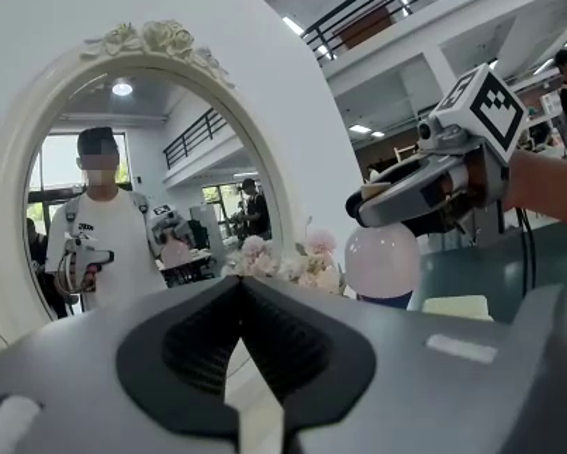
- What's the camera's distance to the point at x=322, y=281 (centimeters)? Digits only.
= 35.6
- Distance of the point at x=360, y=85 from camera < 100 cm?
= no
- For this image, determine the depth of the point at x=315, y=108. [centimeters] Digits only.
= 77.7
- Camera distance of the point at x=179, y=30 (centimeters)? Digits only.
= 24.2
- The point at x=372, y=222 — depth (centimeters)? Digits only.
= 19.1
